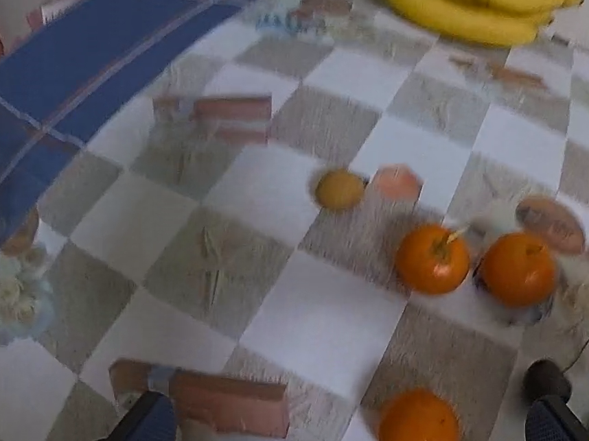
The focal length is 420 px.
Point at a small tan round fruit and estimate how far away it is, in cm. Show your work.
Pixel: (341, 189)
Opposite edges: (319, 180), (360, 201)
Apparent span = √((360 − 319)² + (201 − 180)²) = 46 px
True span ≈ 2.5 cm
Depth = focal length × true span / apparent span = 420 × 2.5 / 46 = 22.8 cm
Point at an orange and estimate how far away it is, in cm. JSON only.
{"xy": [417, 431], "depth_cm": 16.1}
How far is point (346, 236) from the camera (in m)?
0.23
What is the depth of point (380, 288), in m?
0.22
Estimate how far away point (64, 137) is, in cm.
25.8
